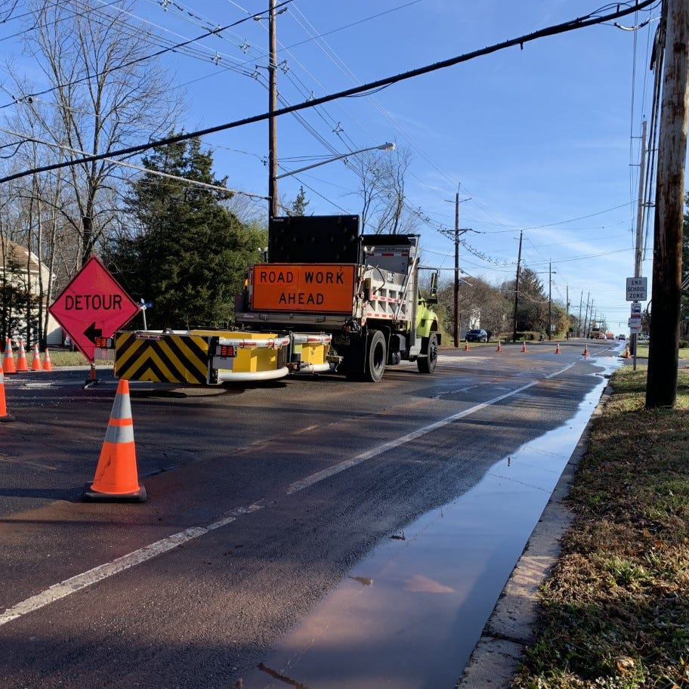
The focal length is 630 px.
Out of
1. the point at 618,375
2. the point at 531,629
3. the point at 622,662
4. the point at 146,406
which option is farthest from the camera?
the point at 618,375

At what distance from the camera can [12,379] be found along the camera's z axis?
12598 millimetres

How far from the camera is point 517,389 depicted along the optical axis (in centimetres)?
1494

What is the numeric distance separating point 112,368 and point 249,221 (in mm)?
29336

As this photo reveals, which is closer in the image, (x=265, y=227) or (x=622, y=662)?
(x=622, y=662)

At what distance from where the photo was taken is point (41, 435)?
7.16 meters

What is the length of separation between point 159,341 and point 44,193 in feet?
75.2

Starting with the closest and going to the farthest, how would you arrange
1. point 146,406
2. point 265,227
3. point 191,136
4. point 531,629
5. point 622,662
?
point 622,662 → point 531,629 → point 146,406 → point 191,136 → point 265,227

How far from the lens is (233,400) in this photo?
35.1 ft

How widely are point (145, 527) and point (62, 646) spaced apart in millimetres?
1568

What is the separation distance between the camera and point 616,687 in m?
2.49

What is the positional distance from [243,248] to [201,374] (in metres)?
25.3

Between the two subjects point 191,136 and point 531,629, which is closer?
point 531,629

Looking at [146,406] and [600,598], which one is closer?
[600,598]

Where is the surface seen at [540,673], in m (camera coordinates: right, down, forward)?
(0.81, 1.37, 2.62)

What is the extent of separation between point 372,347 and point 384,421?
494cm

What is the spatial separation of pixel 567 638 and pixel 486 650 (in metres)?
0.38

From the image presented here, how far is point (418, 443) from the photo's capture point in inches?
303

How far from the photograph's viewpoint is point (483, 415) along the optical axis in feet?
34.0

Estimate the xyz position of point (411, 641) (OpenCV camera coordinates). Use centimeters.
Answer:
(33, 145, 308)

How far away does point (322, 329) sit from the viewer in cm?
1340

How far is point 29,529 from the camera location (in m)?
4.25

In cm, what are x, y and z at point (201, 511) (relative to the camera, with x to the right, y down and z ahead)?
(-109, 127, 479)
